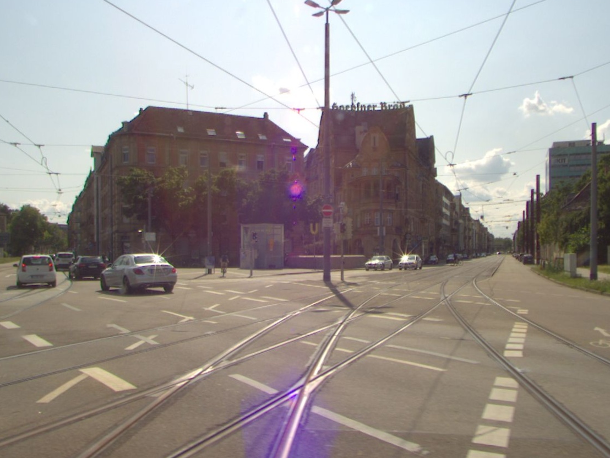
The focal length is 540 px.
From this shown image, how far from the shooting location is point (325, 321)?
39.0 feet

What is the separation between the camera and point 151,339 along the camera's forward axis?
30.1 feet

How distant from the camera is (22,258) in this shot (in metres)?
24.0

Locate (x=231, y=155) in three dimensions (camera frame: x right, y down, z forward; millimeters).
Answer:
(-9694, -9155, 70915)

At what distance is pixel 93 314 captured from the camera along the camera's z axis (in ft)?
41.0

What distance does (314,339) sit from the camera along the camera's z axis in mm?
9415

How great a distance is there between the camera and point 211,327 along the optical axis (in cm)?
1083

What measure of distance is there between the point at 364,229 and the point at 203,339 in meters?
70.5

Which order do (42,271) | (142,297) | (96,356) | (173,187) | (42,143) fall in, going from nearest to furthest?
(96,356)
(142,297)
(42,143)
(42,271)
(173,187)

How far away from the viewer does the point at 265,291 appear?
67.6ft

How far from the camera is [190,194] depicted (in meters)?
62.4

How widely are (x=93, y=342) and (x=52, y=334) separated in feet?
4.08

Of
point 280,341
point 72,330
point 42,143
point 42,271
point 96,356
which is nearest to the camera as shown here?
point 96,356

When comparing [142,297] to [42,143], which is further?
[42,143]

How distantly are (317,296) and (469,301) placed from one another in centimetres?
515

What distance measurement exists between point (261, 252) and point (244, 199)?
15.9 meters

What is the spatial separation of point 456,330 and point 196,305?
764cm

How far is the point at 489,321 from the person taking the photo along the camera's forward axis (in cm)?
1191

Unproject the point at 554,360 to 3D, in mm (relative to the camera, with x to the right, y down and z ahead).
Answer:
(3430, 1752, 7501)

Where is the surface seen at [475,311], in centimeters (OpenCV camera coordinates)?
(438, 203, 1396)

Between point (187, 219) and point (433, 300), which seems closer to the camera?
point (433, 300)

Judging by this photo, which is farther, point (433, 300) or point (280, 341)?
point (433, 300)

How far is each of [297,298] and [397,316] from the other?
18.8 feet
